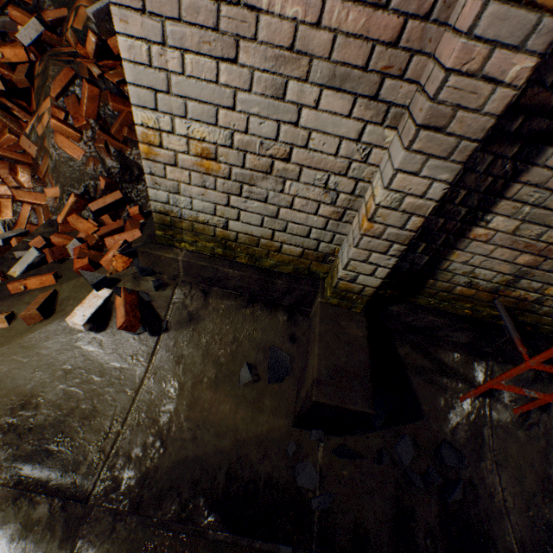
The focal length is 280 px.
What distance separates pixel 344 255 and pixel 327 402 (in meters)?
0.85

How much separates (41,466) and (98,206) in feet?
6.95

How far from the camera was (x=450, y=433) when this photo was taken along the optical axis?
2.00 m

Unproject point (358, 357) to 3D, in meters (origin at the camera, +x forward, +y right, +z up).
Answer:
(1.72, 0.51, -0.50)

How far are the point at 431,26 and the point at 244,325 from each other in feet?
6.11

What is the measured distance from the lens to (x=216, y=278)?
210 cm

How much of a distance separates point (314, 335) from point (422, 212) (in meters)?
0.98

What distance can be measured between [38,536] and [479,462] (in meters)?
2.72

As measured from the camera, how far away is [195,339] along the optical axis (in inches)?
80.2

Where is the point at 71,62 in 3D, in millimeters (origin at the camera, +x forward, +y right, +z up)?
(2637, -1957, 2039)

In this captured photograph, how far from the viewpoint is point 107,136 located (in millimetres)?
2719

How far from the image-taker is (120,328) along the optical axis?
70.6 inches

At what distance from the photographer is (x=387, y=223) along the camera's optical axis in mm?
1415

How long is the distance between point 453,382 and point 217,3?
105 inches

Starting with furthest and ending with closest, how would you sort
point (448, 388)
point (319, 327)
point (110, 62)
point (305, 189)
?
point (110, 62) > point (448, 388) > point (319, 327) > point (305, 189)

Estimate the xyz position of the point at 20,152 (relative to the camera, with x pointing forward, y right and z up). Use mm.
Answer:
(2816, -2610, 1263)

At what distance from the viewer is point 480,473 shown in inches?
74.7

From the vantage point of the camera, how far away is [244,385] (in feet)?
6.44

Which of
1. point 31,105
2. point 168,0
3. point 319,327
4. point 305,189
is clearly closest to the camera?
point 168,0

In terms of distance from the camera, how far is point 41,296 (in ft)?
6.92

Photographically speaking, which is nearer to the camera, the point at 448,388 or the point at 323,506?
the point at 323,506

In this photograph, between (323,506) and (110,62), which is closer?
(323,506)

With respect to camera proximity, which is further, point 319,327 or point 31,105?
point 31,105
